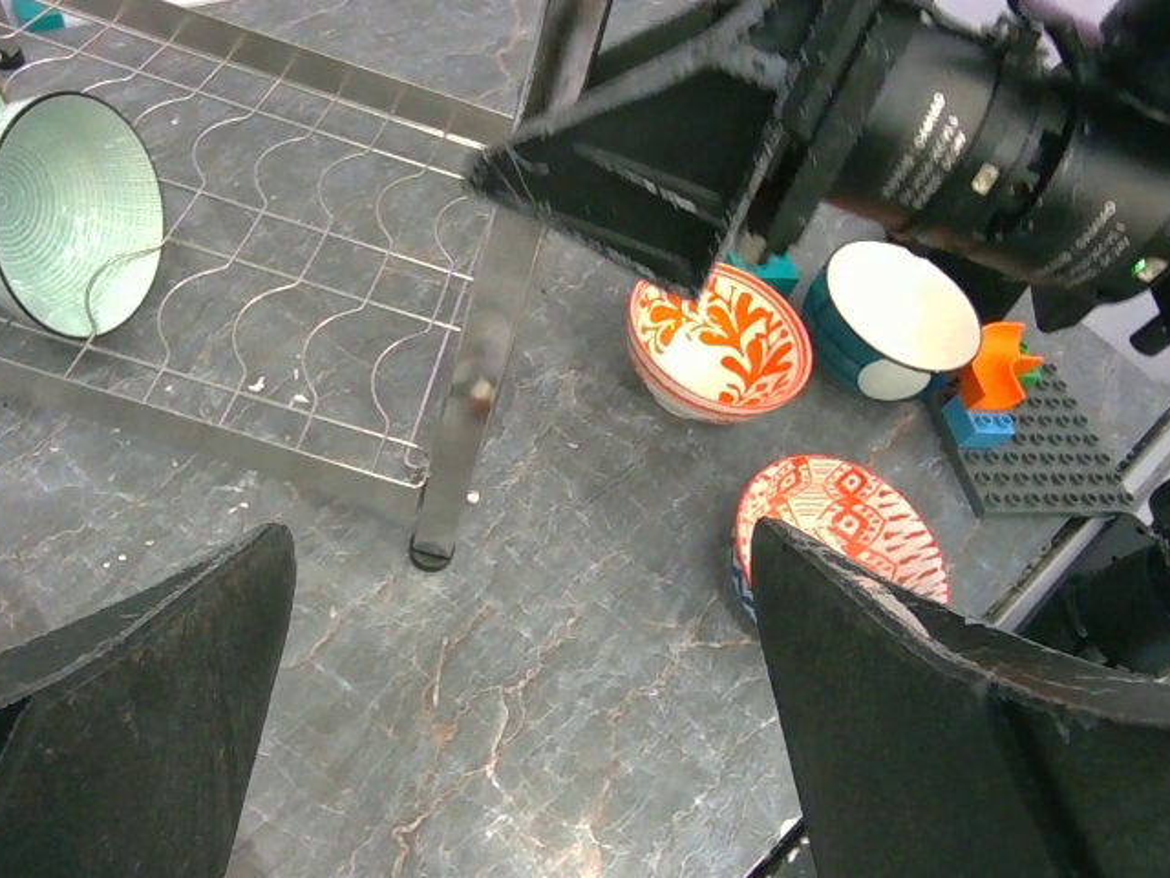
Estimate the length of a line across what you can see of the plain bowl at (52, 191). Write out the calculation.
Physical size ≈ 10.9 cm
Edges: (28, 99), (87, 337)
Apparent size = √((87 − 28)² + (337 − 99)²) = 245 px
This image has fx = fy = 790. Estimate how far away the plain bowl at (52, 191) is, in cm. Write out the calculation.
Distance = focal length × physical size ÷ apparent size = 790 × 10.9 ÷ 245 = 35.1 cm
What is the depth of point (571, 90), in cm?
22.1
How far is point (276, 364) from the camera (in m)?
0.454
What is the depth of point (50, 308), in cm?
37.2
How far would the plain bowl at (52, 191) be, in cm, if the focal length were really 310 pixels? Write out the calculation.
Distance = focal length × physical size ÷ apparent size = 310 × 10.9 ÷ 245 = 13.8 cm
